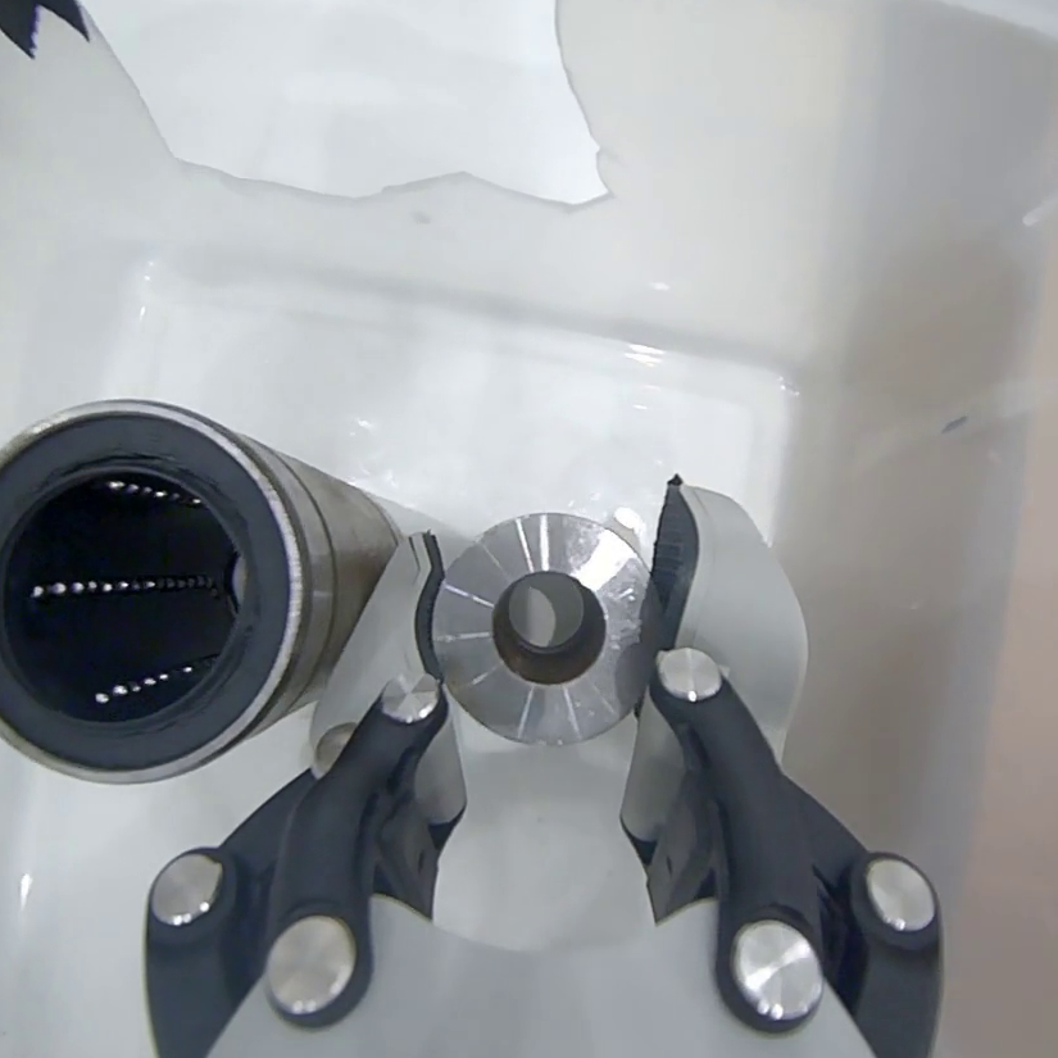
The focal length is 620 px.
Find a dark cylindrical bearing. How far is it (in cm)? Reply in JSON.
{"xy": [149, 584], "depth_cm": 10.5}
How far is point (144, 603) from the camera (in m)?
0.103
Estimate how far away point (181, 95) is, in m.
0.095
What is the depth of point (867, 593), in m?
0.117
